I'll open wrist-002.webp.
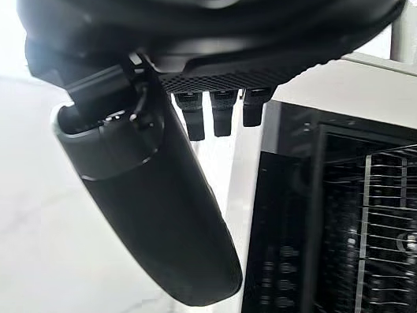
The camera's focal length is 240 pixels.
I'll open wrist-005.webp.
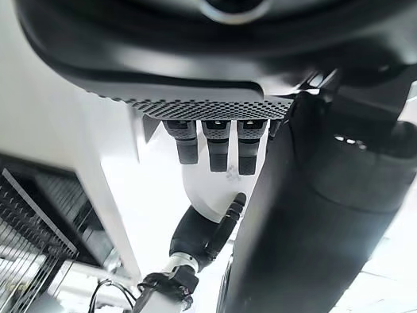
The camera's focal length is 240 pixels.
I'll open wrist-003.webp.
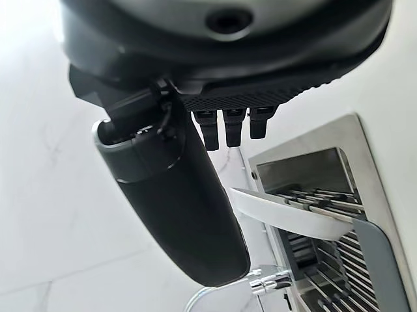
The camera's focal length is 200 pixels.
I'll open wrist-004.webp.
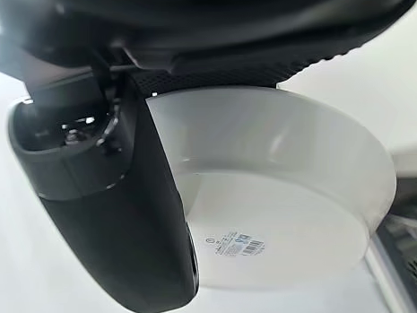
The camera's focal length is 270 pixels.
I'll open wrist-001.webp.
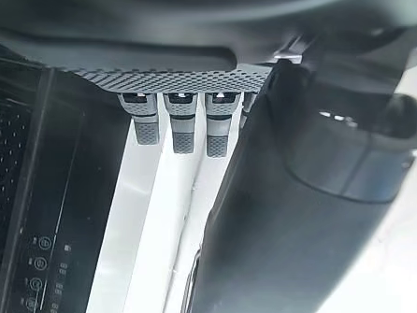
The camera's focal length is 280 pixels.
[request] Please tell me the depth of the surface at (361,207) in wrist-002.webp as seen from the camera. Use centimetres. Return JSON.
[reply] {"estimate_cm": 40.0}
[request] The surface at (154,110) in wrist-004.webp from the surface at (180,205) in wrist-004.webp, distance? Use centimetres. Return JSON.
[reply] {"estimate_cm": 5.5}
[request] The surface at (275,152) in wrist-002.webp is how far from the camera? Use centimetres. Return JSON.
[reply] {"estimate_cm": 37.5}
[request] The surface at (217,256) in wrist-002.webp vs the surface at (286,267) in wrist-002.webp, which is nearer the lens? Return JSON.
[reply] {"estimate": "surface at (217,256) in wrist-002.webp"}
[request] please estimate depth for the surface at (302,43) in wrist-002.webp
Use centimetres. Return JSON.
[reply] {"estimate_cm": 5.0}
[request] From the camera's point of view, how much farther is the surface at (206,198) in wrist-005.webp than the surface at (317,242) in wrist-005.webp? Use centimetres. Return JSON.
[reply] {"estimate_cm": 32.9}
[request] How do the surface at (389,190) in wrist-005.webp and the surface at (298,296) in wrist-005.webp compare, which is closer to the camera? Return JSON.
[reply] {"estimate": "surface at (389,190) in wrist-005.webp"}
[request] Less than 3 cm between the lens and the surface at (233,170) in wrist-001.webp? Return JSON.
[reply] {"estimate": false}
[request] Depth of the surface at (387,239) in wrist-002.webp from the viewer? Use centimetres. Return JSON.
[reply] {"estimate_cm": 39.5}
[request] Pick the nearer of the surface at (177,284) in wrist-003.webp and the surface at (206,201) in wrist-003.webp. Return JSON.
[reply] {"estimate": "surface at (206,201) in wrist-003.webp"}
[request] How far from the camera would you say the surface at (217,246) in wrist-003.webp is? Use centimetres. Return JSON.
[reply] {"estimate_cm": 7.1}
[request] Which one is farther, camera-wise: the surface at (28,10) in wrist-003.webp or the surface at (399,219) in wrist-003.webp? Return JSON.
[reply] {"estimate": "surface at (28,10) in wrist-003.webp"}
